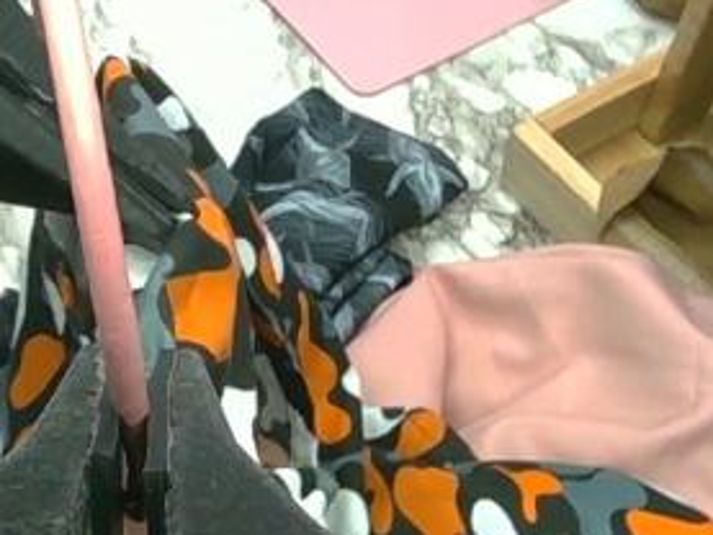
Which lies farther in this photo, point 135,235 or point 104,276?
point 135,235

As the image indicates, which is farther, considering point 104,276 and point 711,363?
point 711,363

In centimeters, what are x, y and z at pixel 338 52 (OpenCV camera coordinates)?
(-1.5, -15.0, 78.0)

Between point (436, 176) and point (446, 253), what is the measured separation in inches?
1.85

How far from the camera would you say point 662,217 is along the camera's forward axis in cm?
65.5

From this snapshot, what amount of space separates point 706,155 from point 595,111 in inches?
3.50

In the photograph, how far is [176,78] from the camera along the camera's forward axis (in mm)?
762

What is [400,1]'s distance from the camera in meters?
0.811

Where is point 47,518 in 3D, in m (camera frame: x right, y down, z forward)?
(-0.024, 0.020, 0.086)

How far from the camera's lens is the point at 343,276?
1.976 feet

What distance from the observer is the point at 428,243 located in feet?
2.267

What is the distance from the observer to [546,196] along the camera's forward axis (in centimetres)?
68.0

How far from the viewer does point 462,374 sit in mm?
564

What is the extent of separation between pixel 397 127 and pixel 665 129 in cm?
16.5

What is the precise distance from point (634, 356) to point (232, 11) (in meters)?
0.417

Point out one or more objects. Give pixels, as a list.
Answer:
- hanger (86,173)

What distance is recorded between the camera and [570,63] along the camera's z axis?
781mm

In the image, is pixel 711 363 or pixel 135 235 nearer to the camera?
pixel 135 235
